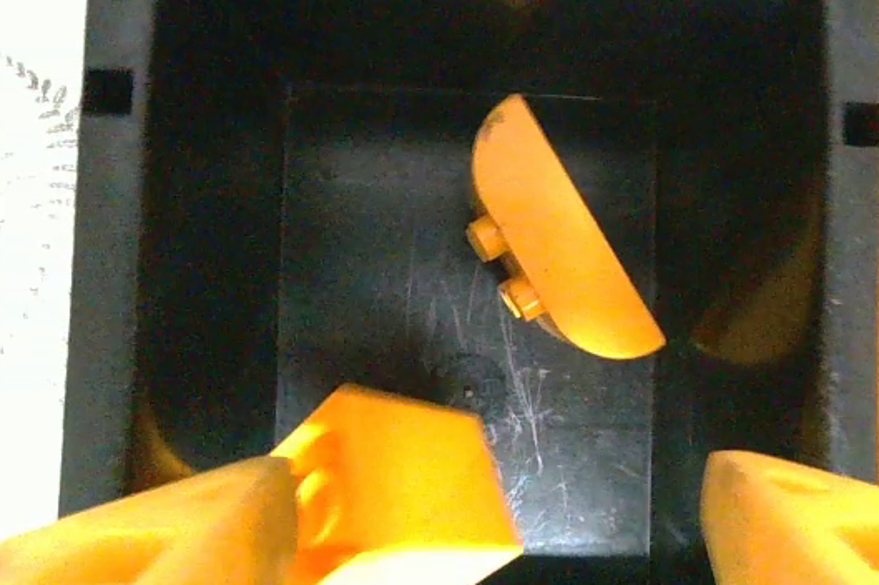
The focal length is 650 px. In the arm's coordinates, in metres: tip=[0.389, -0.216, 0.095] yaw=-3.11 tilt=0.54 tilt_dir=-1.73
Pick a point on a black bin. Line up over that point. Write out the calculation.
Black bin: pixel (120, 180)
Spot straight below the gripper: (467, 403)
Error right in the picture ≈ -0.054 m
Error up in the picture ≈ 0.044 m
Picture right, in the arm's axes = (cos(yaw), sin(yaw)) = (cos(-3.11), sin(-3.11)) = (-1.000, -0.032)
Picture up, in the arm's axes = (-sin(yaw), cos(yaw)) = (0.032, -1.000)
Move = error right · picture right + error up · picture up = -0.054 · (-1.000, -0.032) + 0.044 · (0.032, -1.000) = (0.055, -0.042) m
New position = tip + move = (0.389, -0.216) + (0.055, -0.042) = (0.444, -0.258) m
Length of the move = √(0.055² + (-0.042)²) = 0.069 m
Lined up to begin with (within 0.02 m)? 0.069 ≥ 0.02, so no
